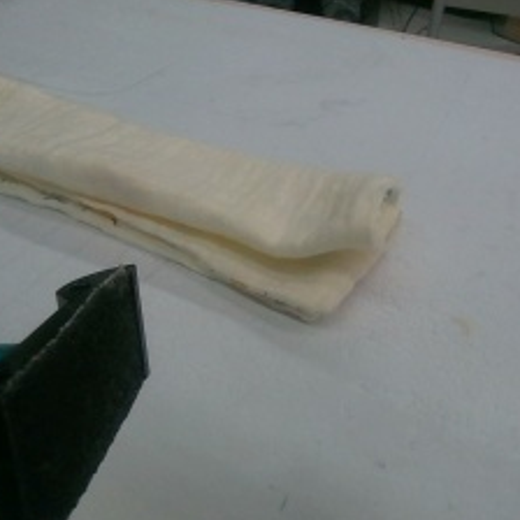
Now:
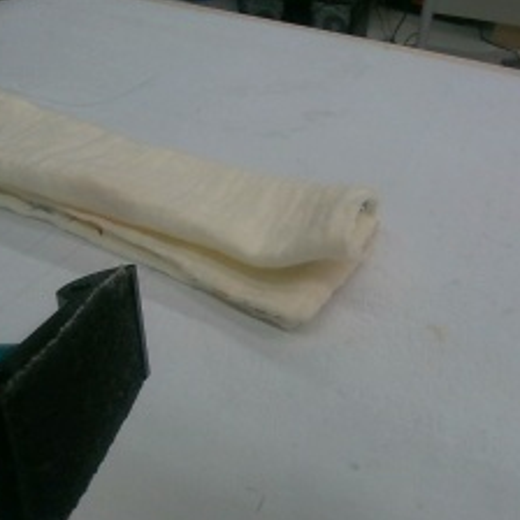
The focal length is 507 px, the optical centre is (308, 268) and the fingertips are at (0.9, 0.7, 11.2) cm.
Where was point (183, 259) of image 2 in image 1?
[200, 249]
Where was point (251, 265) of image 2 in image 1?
[271, 256]
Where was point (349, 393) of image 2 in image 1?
[373, 388]
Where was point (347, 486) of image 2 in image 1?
[373, 485]
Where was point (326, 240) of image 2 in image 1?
[349, 229]
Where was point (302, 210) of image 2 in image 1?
[323, 199]
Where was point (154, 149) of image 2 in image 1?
[168, 138]
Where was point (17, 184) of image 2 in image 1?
[30, 173]
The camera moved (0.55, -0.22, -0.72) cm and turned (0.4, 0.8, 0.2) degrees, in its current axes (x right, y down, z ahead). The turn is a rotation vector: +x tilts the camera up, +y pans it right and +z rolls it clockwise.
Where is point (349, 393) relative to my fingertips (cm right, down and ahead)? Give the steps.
Same point in image 1: (373, 388)
Lens distortion: small
Corrected for the turn = (373, 388) rotated by (-0.4, -0.8, -0.2) degrees = (366, 391)
Disparity in x = 366 - 349 = 17 px
Pixels from centre = 366 - 308 = 58 px
Depth = (focal length * move right - pixels from centre * move ahead) / disparity = (507 * 0.55 - 58 * (-0.72)) / 17 = (278.85 - (-41.76)) / 17 = 320.61 / 17 = 18.9 cm
Right of the camera = (x - centre x) * depth / focal length = (349 - 308) * 18.9 / 507 = 1.5 cm
Down from the camera = (y - centre y) * depth / focal length = (393 - 268) * 18.9 / 507 = 4.7 cm
From the fingertips = (right, down, depth) - fingertips = (1.5, 4.7, 18.9) - (0.9, 0.7, 11.2) = (0.6, 4.0, 7.7) cm
Between the fingers? no
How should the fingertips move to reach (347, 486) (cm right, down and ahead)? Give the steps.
Same point in image 1: (373, 485)
Lens distortion: small
Corrected for the turn = (373, 485) rotated by (-0.4, -0.8, -0.2) degrees = (367, 489)
Disparity in x = 367 - 347 = 20 px
Pixels from centre = 367 - 308 = 59 px
Depth = (focal length * move right - pixels from centre * move ahead) / disparity = (507 * 0.55 - 59 * (-0.72)) / 20 = (278.85 - (-42.48)) / 20 = 321.33 / 20 = 16.1 cm
Right of the camera = (x - centre x) * depth / focal length = (347 - 308) * 16.1 / 507 = 1.2 cm
Down from the camera = (y - centre y) * depth / focal length = (486 - 268) * 16.1 / 507 = 6.9 cm
From the fingertips = (right, down, depth) - fingertips = (1.2, 6.9, 16.1) - (0.9, 0.7, 11.2) = (0.3, 6.2, 4.9) cm
Between the fingers? no
